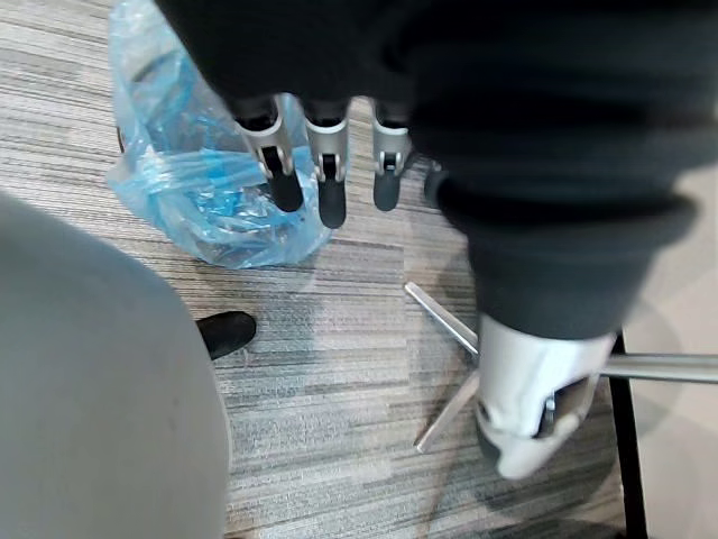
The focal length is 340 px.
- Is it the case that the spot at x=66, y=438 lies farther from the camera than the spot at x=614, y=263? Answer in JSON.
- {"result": true}
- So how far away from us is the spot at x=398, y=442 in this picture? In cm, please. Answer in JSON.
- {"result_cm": 63.7}
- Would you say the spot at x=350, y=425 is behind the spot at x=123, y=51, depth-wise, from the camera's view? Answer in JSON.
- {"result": true}
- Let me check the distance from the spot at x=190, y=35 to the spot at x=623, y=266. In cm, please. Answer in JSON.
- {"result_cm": 8.7}
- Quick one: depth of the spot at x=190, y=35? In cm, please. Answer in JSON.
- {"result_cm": 5.9}
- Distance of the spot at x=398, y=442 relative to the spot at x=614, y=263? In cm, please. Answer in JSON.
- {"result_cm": 65.5}
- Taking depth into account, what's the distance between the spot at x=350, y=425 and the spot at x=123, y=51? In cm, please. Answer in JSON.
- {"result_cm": 58.5}
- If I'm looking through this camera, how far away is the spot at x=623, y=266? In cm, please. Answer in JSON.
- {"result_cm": 6.3}
